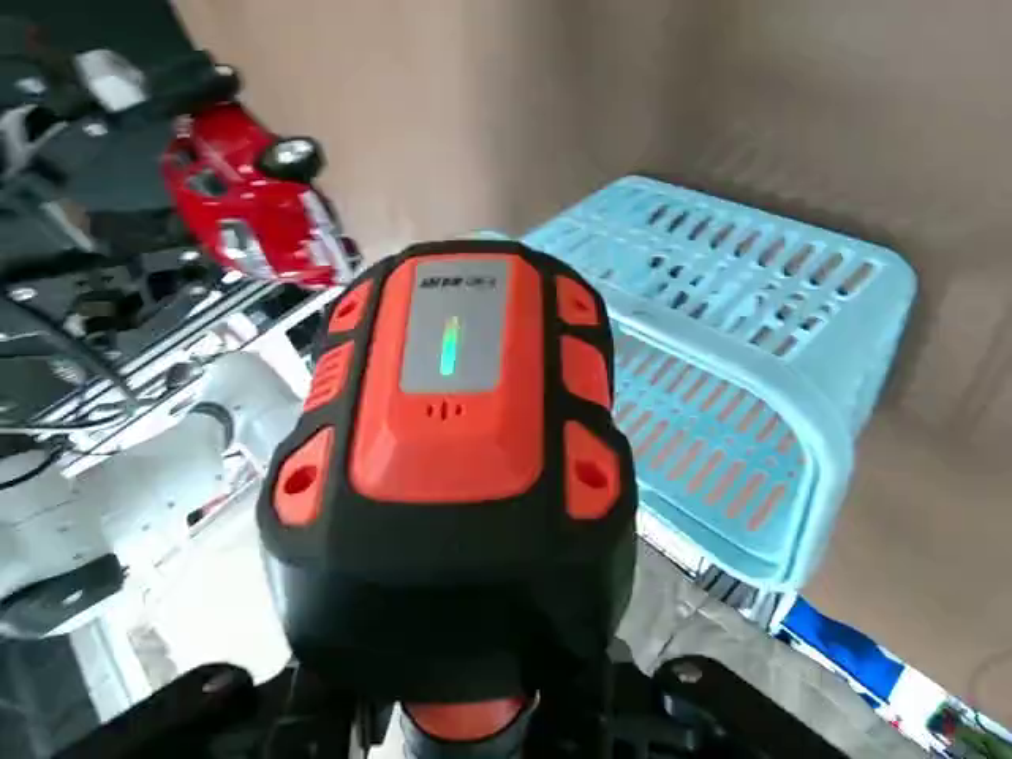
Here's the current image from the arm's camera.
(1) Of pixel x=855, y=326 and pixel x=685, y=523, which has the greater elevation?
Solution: Pixel x=685, y=523.
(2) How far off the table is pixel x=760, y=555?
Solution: ~17.2 cm.
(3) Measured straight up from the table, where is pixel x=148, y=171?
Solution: ~35.2 cm.
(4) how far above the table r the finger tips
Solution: ~36.6 cm.
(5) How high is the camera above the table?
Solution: ~38.3 cm.
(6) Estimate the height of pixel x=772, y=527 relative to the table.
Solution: ~14.9 cm.
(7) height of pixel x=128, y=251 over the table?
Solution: ~37.1 cm.
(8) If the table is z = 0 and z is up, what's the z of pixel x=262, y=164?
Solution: ~33.0 cm.
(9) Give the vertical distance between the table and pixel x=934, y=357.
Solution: ~0.0 cm.
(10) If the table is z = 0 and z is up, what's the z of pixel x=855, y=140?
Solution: ~0.0 cm.
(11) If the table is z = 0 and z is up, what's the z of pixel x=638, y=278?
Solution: ~11.6 cm.
